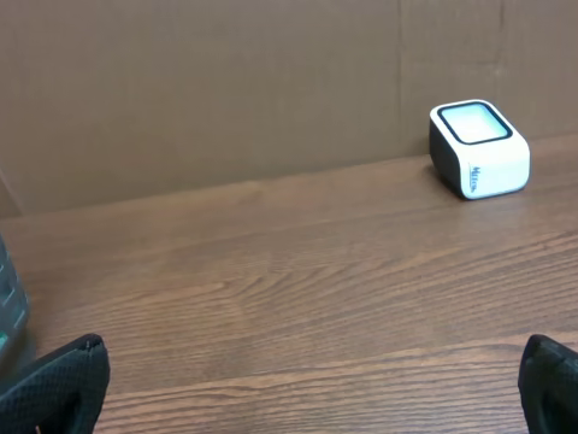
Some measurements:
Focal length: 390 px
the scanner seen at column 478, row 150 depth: 45 cm
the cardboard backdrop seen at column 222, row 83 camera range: 58 cm
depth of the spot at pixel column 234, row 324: 35 cm
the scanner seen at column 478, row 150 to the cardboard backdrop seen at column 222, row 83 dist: 37 cm
